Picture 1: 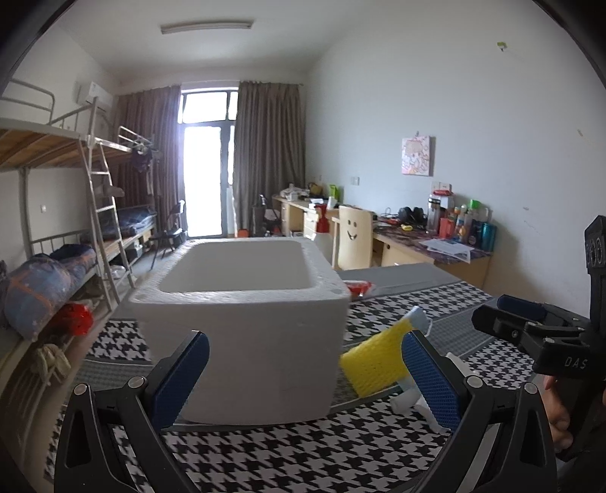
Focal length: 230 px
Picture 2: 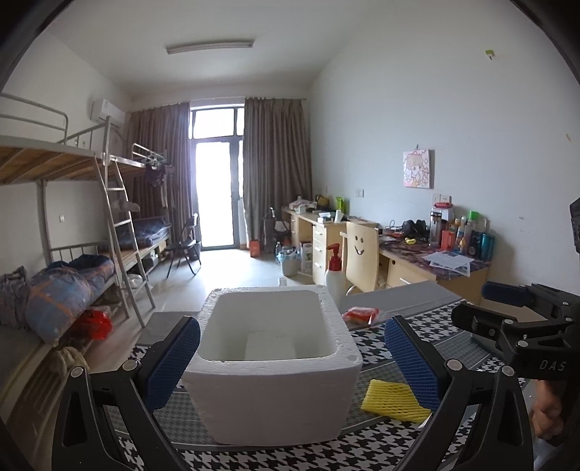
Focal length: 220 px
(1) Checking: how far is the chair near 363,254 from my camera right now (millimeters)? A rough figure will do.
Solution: 1303
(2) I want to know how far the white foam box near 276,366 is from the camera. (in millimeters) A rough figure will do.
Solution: 174
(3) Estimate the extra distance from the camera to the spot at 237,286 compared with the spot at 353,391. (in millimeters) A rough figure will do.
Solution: 2265
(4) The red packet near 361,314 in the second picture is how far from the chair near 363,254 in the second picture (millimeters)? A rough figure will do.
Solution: 860
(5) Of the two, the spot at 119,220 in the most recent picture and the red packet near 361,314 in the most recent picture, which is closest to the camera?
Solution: red packet near 361,314 in the most recent picture
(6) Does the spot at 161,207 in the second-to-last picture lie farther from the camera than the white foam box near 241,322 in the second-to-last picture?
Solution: yep
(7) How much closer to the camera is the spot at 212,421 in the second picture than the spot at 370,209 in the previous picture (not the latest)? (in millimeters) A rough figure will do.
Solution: 1938
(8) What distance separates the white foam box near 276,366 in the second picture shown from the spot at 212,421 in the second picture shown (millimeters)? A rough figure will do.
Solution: 116
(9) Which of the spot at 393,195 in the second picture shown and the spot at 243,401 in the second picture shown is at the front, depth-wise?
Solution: spot at 243,401 in the second picture shown
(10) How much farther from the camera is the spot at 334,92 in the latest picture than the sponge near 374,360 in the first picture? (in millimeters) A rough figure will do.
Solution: 2170
